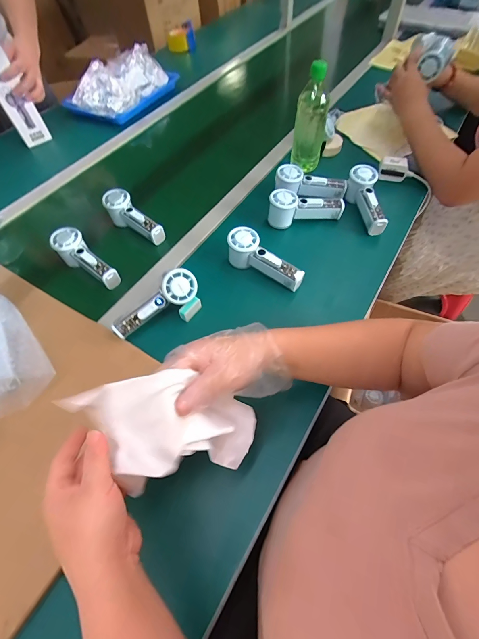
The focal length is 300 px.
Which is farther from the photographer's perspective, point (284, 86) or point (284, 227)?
point (284, 86)

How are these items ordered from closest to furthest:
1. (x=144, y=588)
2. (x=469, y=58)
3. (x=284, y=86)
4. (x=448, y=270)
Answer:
(x=144, y=588) → (x=448, y=270) → (x=469, y=58) → (x=284, y=86)

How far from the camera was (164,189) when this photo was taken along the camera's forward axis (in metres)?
1.218

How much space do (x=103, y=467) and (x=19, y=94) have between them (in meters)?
0.980

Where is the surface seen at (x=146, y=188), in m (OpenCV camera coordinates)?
(-0.385, -0.542, 1.236)

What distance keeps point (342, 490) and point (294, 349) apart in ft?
0.480

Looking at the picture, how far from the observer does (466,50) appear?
3.190 feet

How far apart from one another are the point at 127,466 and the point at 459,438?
0.923 feet

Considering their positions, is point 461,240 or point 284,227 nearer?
point 284,227

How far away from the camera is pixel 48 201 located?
3.377 ft

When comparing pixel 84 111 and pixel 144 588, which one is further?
pixel 84 111

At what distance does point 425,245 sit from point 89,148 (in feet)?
3.402

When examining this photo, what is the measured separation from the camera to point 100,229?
1147 mm

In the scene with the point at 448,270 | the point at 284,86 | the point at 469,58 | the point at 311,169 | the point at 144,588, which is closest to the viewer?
the point at 144,588

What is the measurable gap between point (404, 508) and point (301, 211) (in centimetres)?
53.3

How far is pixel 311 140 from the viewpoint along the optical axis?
2.318 feet

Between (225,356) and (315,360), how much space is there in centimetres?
11.8

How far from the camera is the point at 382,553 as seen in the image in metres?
0.196

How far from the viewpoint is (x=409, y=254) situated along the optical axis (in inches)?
32.75

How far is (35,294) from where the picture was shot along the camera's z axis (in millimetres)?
586

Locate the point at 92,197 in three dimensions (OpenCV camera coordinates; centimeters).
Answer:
(-52.6, -43.6, 106.5)

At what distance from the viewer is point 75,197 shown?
1041 millimetres

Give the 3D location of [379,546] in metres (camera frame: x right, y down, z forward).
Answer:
(0.094, 0.152, 0.200)
